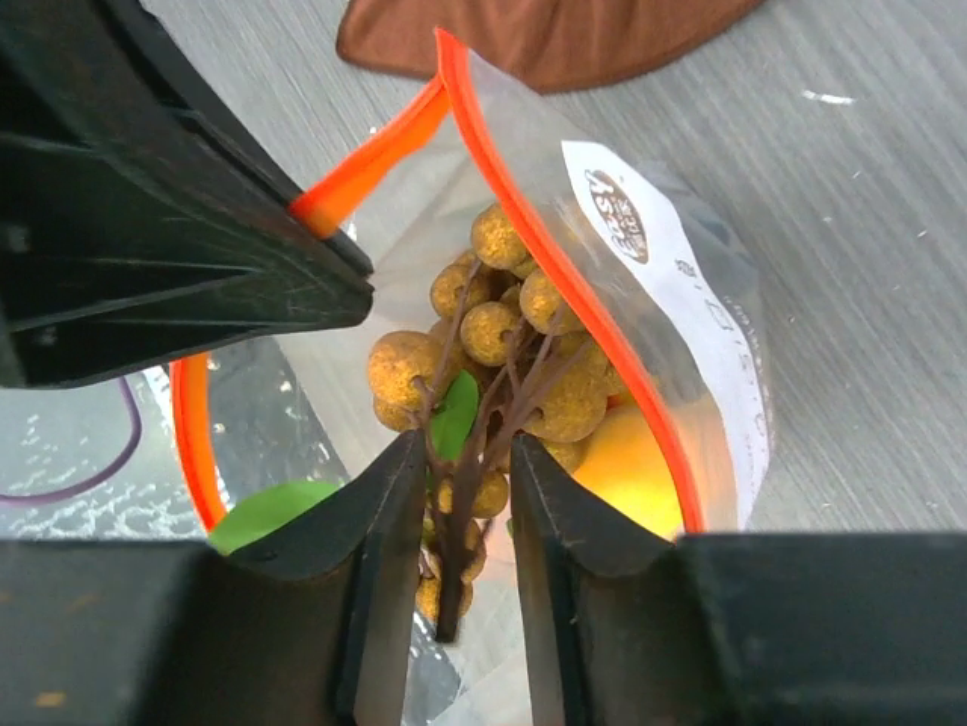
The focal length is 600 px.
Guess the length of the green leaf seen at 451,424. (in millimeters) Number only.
24

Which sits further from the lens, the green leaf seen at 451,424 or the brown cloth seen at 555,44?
brown cloth

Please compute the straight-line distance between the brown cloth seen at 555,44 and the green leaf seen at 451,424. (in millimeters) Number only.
277

